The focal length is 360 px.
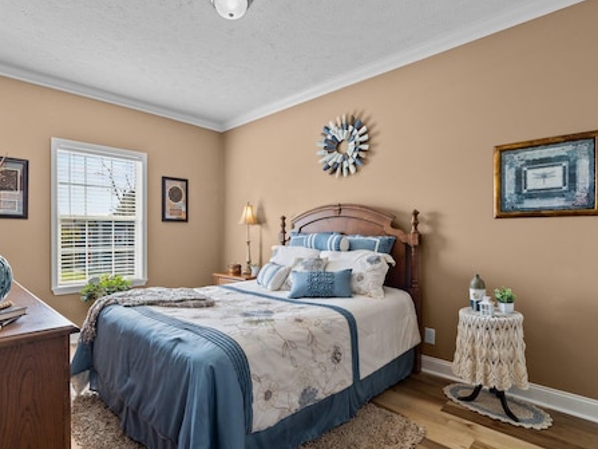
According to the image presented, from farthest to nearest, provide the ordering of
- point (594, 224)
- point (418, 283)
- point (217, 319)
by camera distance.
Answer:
point (418, 283)
point (594, 224)
point (217, 319)

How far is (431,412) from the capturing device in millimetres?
2466

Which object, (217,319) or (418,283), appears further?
(418,283)

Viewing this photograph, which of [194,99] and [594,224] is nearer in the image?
[594,224]

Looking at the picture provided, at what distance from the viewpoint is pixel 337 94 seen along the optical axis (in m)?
3.77

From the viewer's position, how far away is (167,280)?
439 cm

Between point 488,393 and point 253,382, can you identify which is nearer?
point 253,382

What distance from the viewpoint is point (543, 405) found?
8.58 feet

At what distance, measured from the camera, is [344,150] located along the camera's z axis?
3.71 metres

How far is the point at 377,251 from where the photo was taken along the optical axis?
10.4ft

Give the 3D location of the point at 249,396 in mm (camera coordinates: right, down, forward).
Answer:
(-233, 785, 1625)

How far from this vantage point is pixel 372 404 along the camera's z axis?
254 cm

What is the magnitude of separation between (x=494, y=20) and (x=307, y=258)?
2.29m

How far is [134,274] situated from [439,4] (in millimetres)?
3905

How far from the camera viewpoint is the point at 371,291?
2847 mm

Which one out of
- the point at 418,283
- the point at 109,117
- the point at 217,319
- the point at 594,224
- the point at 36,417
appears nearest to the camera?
the point at 36,417

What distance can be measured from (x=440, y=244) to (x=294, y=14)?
6.94 ft

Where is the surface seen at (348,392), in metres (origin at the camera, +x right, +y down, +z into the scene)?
(0.30, 1.06, 2.30)

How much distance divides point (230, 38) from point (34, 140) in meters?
2.18

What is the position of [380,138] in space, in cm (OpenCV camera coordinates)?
(74, -80, 346)

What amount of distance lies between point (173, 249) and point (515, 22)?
4.00 meters

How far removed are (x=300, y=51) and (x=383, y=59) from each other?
78cm

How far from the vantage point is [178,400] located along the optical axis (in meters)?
1.57
